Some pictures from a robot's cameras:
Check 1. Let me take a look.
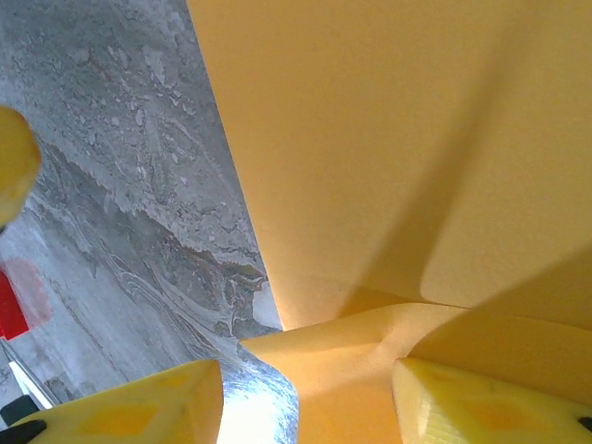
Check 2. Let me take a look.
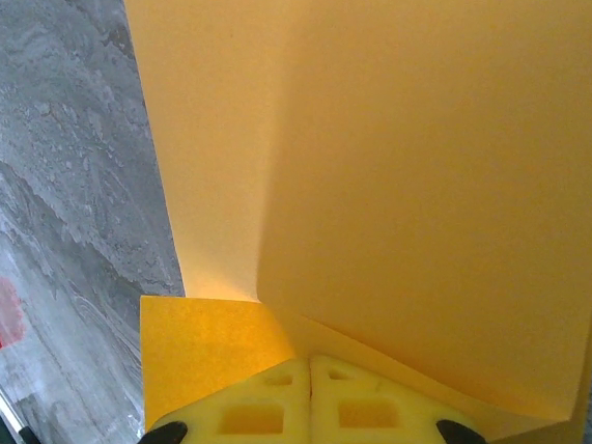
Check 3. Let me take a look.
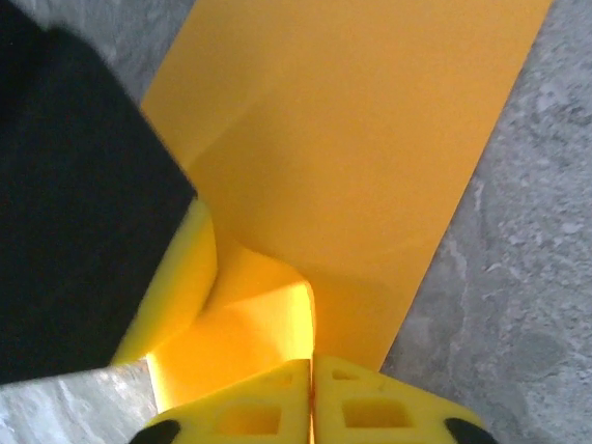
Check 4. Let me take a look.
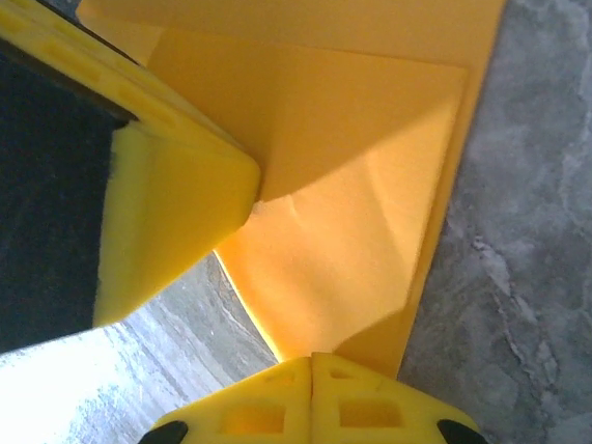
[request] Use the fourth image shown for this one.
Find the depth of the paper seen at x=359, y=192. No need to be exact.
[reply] Estimated at 8 centimeters.
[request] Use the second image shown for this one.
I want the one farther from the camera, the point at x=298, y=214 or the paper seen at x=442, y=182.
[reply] The point at x=298, y=214 is the more distant one.
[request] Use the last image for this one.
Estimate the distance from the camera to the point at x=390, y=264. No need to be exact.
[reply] Maybe 8 centimeters.
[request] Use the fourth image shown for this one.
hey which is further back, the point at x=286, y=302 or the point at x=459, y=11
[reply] The point at x=286, y=302, by depth.
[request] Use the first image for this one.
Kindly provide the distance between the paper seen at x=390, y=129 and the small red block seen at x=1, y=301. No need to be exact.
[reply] I'd say 42 centimeters.
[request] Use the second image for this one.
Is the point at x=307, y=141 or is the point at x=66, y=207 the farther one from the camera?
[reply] The point at x=66, y=207 is the more distant one.
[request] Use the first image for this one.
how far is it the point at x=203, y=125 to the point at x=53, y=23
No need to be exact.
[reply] Roughly 8 centimeters in a straight line.
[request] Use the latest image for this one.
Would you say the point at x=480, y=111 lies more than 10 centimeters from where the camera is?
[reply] no
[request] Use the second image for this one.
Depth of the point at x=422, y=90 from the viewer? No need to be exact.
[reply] Its depth is about 6 centimeters.
